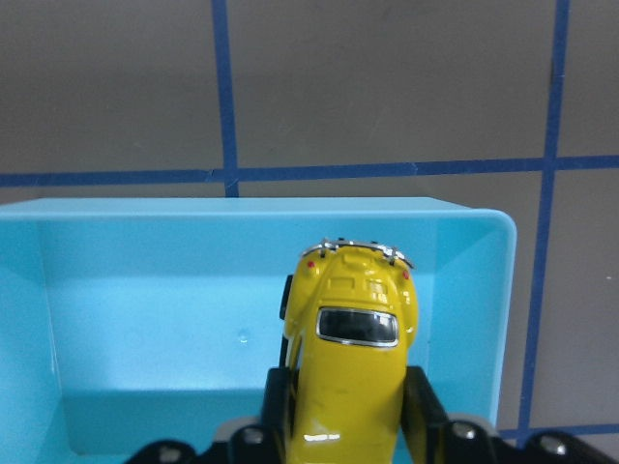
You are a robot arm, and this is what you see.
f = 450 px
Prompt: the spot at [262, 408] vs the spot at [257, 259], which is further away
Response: spot at [257, 259]

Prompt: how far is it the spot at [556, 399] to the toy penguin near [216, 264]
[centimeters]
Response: not found

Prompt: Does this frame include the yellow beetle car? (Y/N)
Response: Y

